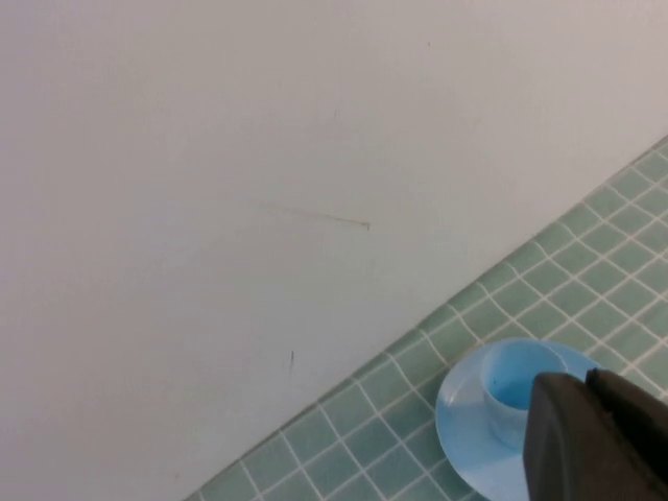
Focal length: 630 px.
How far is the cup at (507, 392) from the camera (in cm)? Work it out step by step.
True span ≈ 9.1 cm
Opposite edges: (490, 424), (537, 342)
Span in the image = √((537 - 490)² + (424 - 342)²) = 95 px
Distance from the camera = focal length · true span / span in the image = 630 · 9.1 / 95 = 60.3 cm
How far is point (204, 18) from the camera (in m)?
0.386
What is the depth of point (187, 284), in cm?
48.8
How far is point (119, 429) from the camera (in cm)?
52.1
